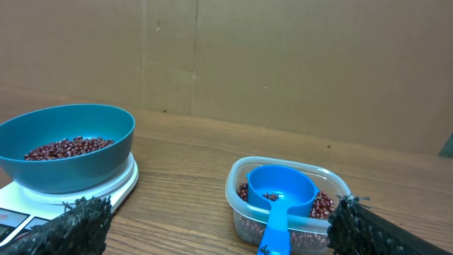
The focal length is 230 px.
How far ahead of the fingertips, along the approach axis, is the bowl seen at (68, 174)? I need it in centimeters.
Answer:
Still 14 cm.
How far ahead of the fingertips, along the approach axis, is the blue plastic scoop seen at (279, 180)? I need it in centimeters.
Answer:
Still 20 cm.
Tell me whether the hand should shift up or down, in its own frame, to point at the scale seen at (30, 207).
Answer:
It's down in the gripper's frame.
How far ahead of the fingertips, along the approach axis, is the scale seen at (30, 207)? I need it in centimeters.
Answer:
Still 14 cm.
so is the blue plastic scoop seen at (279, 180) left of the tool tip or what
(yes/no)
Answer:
no
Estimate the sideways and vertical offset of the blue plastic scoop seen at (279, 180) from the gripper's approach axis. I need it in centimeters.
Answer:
Move 8 cm right and 14 cm down.
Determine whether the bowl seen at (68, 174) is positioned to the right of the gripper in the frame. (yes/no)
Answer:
no
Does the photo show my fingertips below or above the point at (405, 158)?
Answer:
The fingertips appear below the point at (405, 158) in the photo.
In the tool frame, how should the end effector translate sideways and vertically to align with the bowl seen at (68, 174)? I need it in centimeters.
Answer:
It's 18 cm left and 9 cm down.
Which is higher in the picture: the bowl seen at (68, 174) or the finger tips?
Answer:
In the picture, the bowl seen at (68, 174) appears higher than the finger tips.
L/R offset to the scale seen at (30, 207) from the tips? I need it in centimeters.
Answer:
Estimate: 24 cm left.
